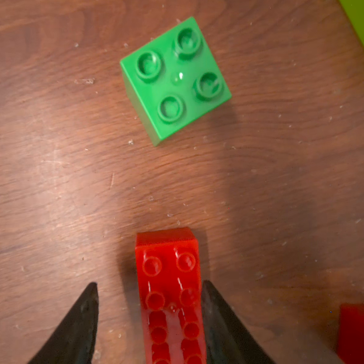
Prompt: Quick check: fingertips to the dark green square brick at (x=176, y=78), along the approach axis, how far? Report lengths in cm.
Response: 2.2

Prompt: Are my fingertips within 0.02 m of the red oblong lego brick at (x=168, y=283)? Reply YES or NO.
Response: YES.

